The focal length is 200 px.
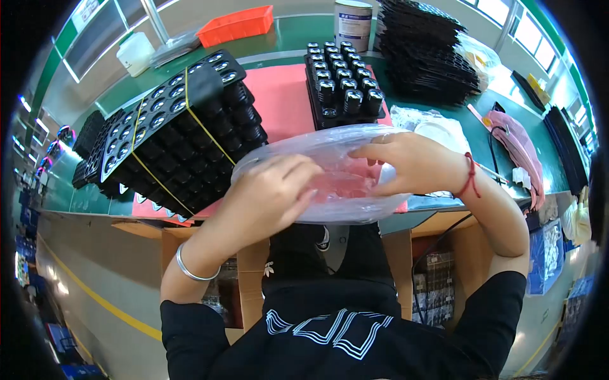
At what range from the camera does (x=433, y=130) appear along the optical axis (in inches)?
12.02

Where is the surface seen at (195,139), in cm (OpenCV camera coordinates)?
(-11.9, -6.2, 18.3)

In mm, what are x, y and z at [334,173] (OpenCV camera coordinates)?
(41, -32, 277)

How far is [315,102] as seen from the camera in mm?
259

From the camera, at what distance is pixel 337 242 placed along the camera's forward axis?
3.486 ft

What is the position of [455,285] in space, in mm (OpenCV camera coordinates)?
(817, 490, 745)

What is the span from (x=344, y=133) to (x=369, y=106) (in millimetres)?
69

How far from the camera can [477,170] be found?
6.31 inches

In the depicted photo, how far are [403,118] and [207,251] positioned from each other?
0.40 metres

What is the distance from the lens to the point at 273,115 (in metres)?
0.33

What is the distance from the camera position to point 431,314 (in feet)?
2.32

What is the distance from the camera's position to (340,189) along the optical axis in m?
0.28

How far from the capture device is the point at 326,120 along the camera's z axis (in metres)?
0.26

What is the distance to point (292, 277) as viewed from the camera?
52.1 centimetres

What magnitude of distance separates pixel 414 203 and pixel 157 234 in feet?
3.13
